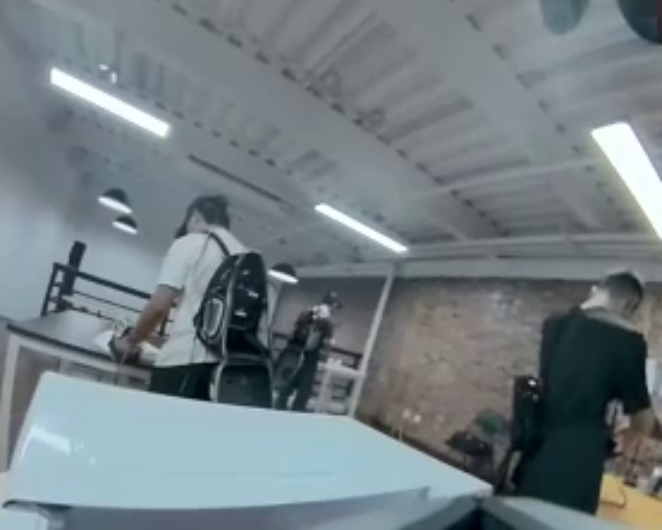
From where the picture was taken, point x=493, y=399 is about 10.4 feet away.
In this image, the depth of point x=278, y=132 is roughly 12.5 feet.
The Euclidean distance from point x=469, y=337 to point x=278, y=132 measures 9.7 feet.
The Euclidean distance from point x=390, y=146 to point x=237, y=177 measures 7.3 feet.
